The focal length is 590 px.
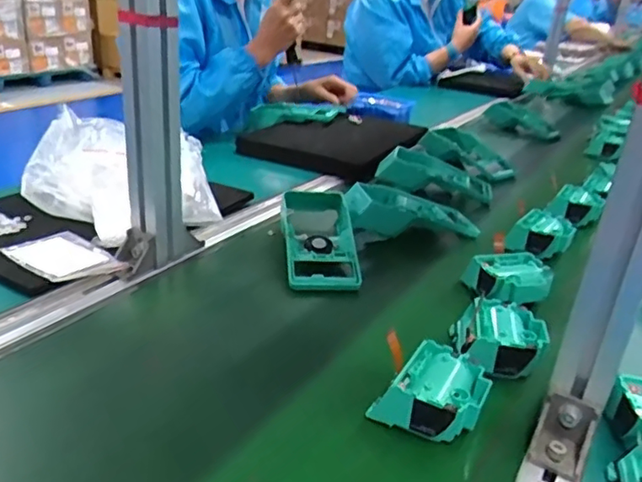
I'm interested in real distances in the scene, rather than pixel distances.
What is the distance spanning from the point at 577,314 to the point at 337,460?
0.677ft

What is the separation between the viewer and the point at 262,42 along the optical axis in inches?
44.15

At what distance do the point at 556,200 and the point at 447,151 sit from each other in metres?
0.287

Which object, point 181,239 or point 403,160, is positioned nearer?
point 181,239

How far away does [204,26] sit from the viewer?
45.63 inches

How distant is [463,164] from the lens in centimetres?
111.9

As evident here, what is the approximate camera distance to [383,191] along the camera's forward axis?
0.837 metres

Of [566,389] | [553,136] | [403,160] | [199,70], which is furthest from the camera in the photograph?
[553,136]

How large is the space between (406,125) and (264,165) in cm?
46.9

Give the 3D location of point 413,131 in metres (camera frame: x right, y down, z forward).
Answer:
(0.213, -0.252, 1.354)

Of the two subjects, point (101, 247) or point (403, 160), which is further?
point (403, 160)

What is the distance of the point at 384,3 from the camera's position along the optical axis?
6.407 feet

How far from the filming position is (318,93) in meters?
1.287

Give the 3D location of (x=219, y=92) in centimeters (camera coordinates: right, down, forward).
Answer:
(-18.8, -27.5, 108.6)

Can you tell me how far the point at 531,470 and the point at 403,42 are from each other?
1738mm

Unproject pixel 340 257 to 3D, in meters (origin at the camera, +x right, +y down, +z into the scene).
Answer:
(0.023, 0.019, 0.676)

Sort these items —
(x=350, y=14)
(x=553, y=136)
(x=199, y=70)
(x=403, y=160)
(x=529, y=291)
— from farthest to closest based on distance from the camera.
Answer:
(x=350, y=14) → (x=553, y=136) → (x=199, y=70) → (x=403, y=160) → (x=529, y=291)

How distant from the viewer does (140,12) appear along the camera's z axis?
1.782ft

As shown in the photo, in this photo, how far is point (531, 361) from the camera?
19.97 inches

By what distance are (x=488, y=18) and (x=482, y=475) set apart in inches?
85.76

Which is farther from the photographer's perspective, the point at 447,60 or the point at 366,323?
the point at 447,60

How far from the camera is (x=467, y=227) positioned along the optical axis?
804 mm

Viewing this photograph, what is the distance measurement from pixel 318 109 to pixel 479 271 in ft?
2.307
